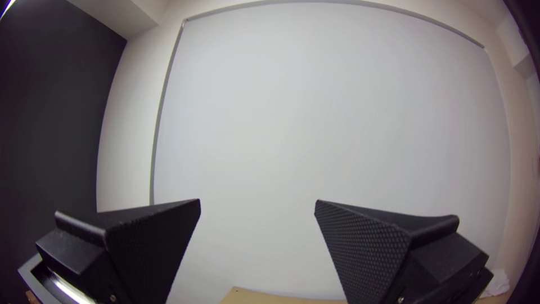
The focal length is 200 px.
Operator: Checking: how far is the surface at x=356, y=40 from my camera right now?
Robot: 58.7 centimetres
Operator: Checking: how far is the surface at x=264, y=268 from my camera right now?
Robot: 58.8 centimetres
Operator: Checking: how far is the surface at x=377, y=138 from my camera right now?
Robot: 54.1 centimetres
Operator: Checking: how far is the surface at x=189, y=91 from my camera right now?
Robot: 74.5 centimetres
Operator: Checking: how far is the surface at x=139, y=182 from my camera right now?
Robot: 78.9 centimetres
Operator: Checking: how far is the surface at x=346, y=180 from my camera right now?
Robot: 55.6 centimetres
